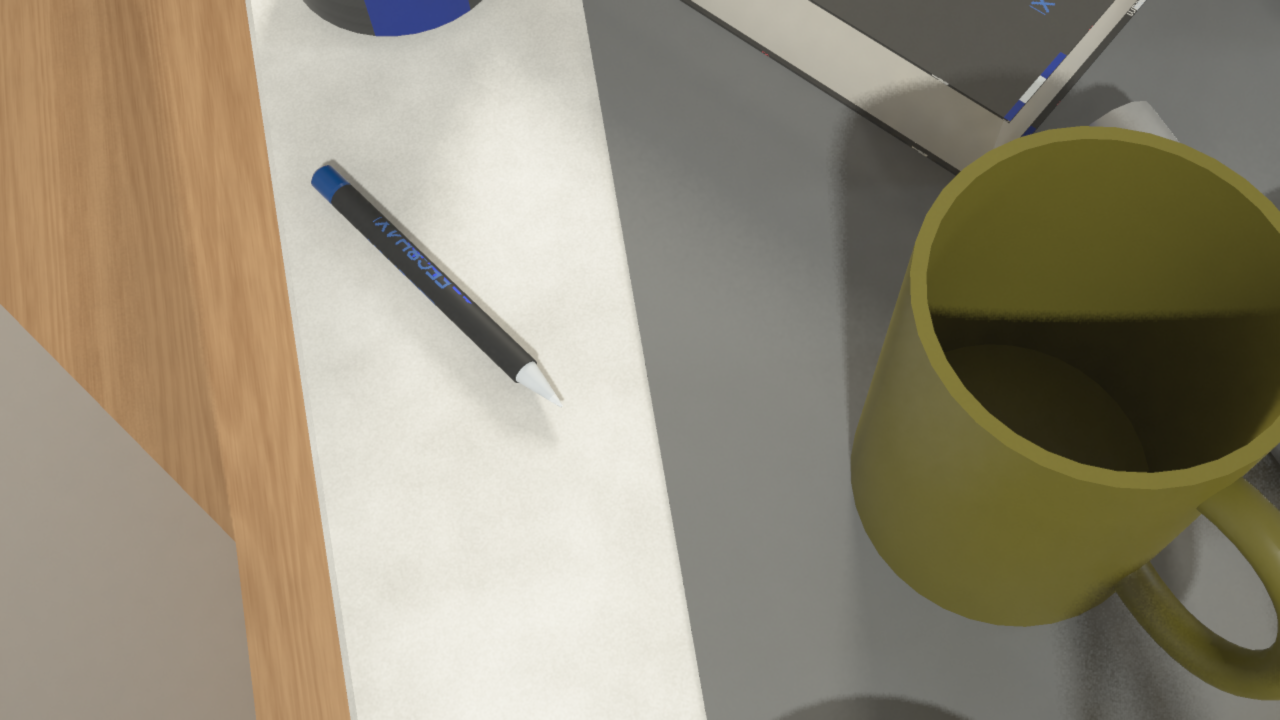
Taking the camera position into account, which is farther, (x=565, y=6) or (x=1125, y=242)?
(x=565, y=6)

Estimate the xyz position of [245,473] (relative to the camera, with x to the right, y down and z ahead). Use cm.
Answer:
(-37.7, 10.8, 127.2)

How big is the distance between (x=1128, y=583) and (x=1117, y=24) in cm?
17.8

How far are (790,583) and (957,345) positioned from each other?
75mm

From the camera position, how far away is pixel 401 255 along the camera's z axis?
35.5cm

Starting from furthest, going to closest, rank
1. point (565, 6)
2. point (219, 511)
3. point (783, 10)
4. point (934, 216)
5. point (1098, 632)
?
point (219, 511), point (565, 6), point (783, 10), point (1098, 632), point (934, 216)

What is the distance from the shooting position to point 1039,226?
28.8 centimetres

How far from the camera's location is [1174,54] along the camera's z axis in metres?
0.38

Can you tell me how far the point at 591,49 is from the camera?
39.0 centimetres

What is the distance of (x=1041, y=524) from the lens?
25.1 centimetres

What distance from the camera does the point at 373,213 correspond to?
0.36 metres

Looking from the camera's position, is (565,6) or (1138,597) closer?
(1138,597)

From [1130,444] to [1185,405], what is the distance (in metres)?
0.03

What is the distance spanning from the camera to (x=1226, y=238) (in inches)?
10.37

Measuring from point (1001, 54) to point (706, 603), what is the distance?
0.523 ft

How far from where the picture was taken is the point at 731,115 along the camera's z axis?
1.241 feet

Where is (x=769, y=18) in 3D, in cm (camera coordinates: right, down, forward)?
(3.6, -9.6, 37.5)
